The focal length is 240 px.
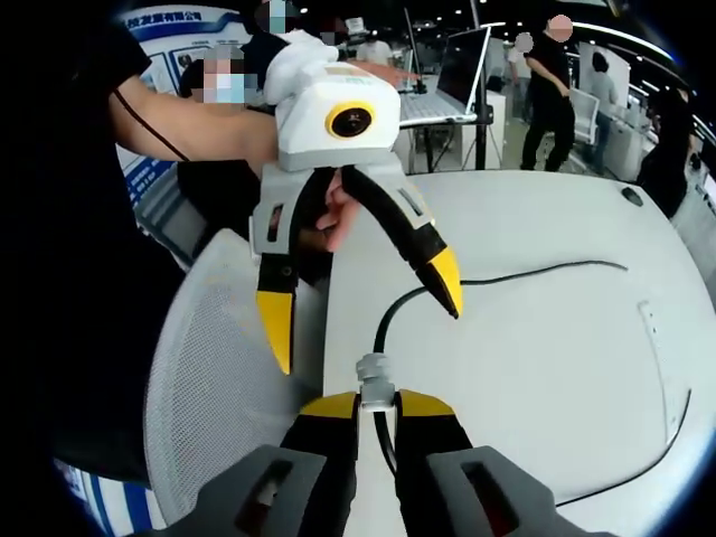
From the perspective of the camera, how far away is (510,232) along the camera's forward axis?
1.232ft

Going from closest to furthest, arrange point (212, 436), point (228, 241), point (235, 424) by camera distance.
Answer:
point (212, 436) → point (235, 424) → point (228, 241)

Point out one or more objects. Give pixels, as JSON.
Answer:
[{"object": "black cable", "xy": [537, 270]}, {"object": "white cable gland", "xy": [374, 377]}]

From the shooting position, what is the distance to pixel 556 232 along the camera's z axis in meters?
0.354

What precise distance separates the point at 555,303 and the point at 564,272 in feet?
0.244

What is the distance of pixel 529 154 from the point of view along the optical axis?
197.8cm

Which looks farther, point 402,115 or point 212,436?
point 402,115

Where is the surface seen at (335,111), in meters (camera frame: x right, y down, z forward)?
(-0.017, -0.085, 0.098)

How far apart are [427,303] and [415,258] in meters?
0.182

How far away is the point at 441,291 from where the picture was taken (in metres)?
0.156

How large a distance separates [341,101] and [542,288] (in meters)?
0.364

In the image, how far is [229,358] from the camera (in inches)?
10.26

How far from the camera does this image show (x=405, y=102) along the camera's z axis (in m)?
0.555

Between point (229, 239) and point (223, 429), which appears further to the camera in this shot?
point (229, 239)

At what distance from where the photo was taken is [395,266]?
0.375 m

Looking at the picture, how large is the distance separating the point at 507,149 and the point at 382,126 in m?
2.875

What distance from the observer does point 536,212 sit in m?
0.396

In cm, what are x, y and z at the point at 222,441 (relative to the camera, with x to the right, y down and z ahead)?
(-17.9, 19.8, 19.5)
